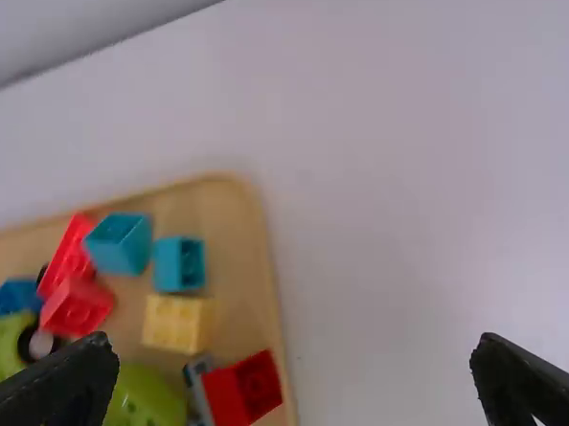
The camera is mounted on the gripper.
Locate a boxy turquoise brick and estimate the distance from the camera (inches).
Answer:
(179,265), 8.7 in
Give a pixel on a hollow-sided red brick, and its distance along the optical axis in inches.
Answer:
(246,389), 7.9 in
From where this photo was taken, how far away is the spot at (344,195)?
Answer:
About 9.0 in
